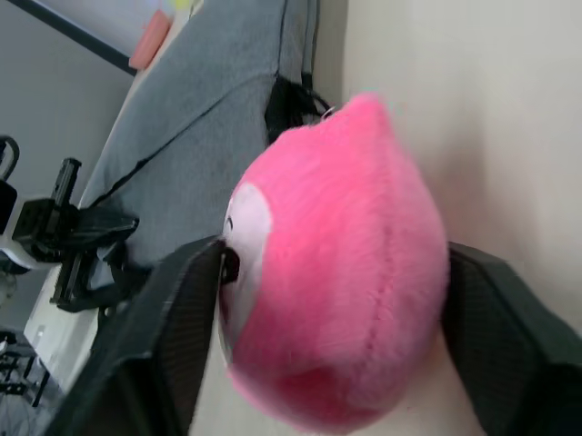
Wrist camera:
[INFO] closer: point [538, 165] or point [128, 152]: Point [538, 165].
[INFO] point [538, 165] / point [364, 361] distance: 6.8 cm.
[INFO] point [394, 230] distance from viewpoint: 7.1 cm.
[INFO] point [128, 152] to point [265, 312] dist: 26.5 cm.
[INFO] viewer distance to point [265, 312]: 7.8 cm.
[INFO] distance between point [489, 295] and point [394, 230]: 2.3 cm.
